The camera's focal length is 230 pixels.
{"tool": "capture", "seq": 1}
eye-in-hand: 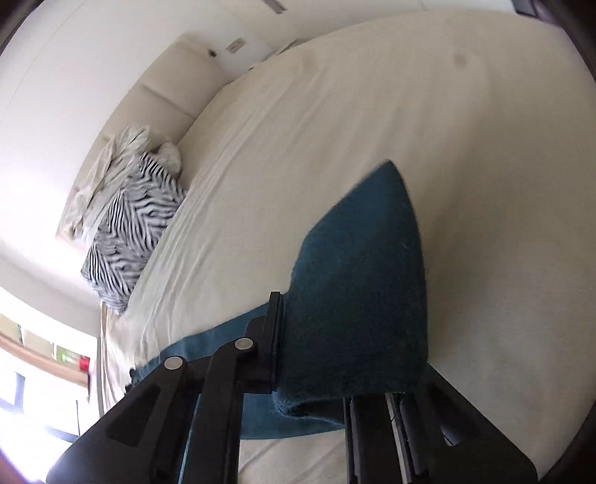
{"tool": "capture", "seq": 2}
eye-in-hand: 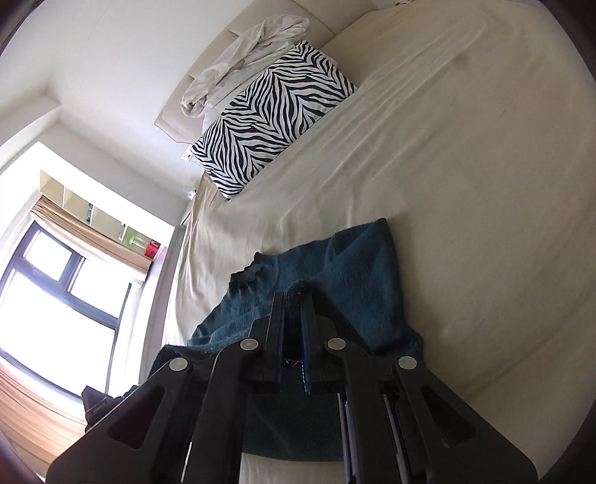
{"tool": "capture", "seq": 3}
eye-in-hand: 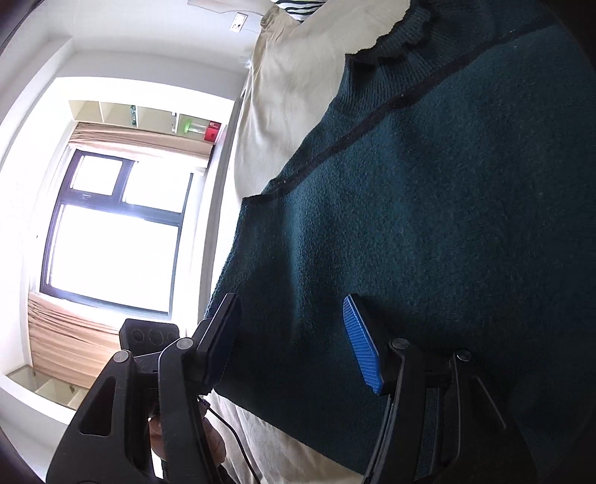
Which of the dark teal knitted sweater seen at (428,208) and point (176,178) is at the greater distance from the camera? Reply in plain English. It's point (176,178).
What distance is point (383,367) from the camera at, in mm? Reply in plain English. The camera is 67 mm from point (383,367).
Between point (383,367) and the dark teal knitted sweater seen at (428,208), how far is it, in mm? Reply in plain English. It's about 82 mm.
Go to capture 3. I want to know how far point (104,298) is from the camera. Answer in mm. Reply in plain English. It's 1607 mm away.
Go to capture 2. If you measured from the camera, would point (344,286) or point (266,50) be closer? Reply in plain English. The nearer one is point (344,286).
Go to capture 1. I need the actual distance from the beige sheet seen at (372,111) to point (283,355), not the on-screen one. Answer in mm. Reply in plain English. 297 mm or so.
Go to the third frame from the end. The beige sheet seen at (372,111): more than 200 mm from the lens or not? yes
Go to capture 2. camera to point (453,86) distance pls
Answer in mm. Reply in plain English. I'd estimate 268 mm.
